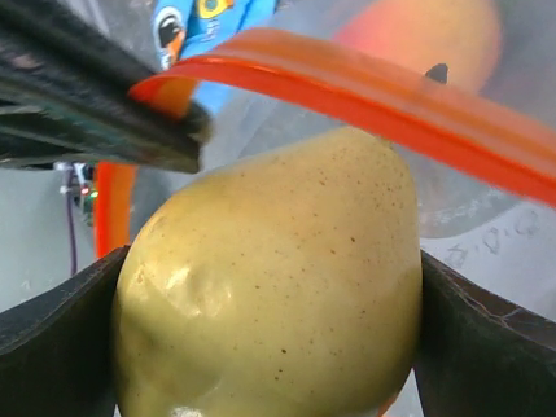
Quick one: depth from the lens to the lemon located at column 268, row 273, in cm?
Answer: 9.3 centimetres
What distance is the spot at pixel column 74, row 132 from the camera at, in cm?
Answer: 10.5 centimetres
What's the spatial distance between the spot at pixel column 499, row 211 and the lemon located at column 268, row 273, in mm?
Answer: 215 millimetres
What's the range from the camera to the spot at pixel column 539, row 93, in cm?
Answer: 25.9 centimetres
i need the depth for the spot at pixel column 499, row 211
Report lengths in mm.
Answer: 271 millimetres
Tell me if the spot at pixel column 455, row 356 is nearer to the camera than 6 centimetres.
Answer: No
